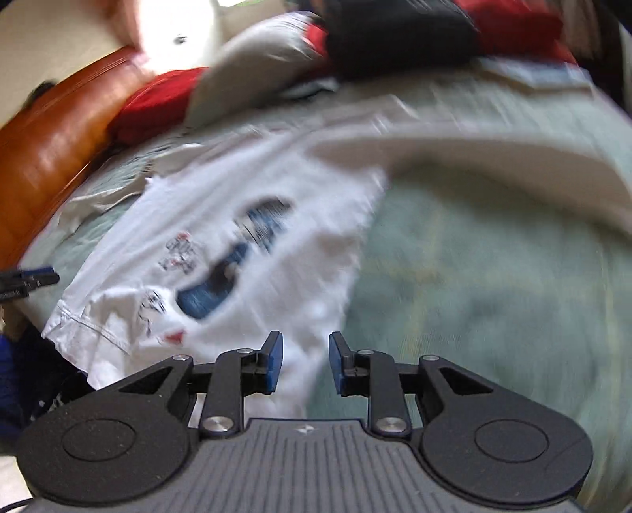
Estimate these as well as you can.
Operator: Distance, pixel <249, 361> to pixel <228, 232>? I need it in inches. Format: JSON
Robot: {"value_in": 9.5}
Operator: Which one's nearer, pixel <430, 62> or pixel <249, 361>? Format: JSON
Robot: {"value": "pixel <249, 361>"}
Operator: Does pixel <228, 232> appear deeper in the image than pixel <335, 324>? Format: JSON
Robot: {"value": true}
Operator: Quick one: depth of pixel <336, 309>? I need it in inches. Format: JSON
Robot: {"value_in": 8.1}
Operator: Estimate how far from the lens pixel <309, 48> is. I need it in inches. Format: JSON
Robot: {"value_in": 23.9}
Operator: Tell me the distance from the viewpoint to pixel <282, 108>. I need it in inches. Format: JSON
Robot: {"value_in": 25.8}
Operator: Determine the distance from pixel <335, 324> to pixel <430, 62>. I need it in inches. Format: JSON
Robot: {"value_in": 22.7}
